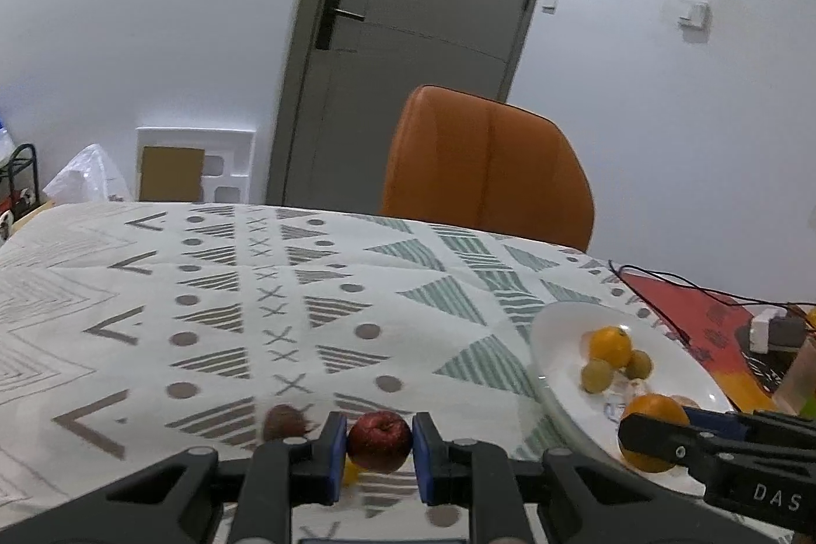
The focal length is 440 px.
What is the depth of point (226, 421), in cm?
21.2
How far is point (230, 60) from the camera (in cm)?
127.0
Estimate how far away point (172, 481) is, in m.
0.08
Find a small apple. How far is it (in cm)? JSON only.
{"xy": [380, 442], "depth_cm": 13.0}
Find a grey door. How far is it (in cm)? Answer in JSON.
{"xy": [415, 46], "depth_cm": 138.5}
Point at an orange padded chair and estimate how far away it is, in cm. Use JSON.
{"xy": [489, 169], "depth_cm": 77.3}
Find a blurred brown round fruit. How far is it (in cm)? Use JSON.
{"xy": [283, 424], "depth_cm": 20.4}
